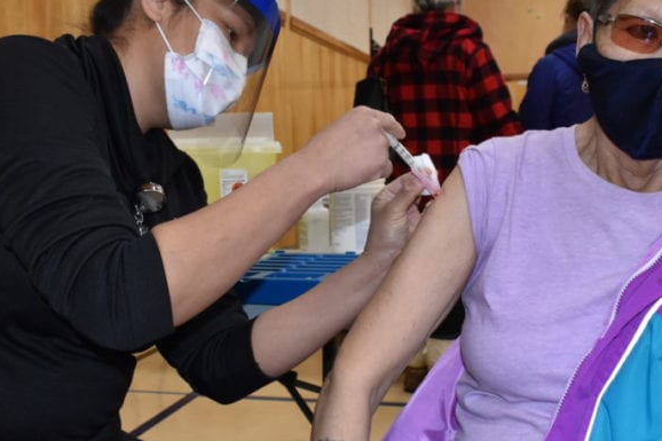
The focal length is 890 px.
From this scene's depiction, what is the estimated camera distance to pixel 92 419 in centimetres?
119

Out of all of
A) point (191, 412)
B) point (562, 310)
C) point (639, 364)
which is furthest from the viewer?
point (191, 412)

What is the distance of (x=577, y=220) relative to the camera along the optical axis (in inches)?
43.7

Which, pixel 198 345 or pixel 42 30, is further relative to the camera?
pixel 42 30

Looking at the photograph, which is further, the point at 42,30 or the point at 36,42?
the point at 42,30

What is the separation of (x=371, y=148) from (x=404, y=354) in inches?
11.5

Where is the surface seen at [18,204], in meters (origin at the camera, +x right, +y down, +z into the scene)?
(-0.35, -0.02, 1.00)

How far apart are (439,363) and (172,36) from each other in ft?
2.09

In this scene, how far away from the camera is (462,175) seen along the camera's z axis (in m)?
1.13

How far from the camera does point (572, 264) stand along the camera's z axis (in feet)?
3.55

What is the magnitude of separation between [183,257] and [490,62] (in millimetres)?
2633

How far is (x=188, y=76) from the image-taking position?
137 cm

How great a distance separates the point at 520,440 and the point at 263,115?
2.32m

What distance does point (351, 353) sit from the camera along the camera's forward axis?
3.49 ft

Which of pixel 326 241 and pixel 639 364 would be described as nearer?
pixel 639 364

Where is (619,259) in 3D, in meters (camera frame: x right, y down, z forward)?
(0.35, 0.05, 1.07)

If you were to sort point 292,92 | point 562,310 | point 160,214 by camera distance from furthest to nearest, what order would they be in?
point 292,92, point 160,214, point 562,310

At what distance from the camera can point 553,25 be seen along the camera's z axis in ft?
36.7

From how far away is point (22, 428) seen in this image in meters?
1.08

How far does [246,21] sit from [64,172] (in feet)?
1.77

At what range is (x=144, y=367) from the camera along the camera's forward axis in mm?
4079

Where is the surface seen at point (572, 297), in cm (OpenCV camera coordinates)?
(29, 9, 107)

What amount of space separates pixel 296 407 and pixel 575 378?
2.52 metres
